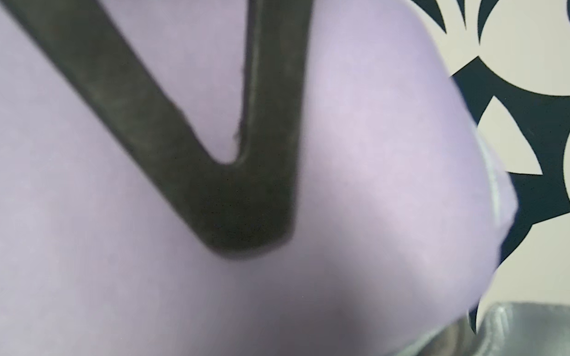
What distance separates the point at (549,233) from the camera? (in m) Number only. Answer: 0.447
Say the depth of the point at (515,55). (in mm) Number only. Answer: 445
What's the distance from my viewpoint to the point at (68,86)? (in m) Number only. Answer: 0.059
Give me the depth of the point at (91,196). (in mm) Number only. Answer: 56
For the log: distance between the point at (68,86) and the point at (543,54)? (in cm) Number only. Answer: 52.9
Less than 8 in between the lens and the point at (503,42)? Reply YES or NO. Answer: NO.
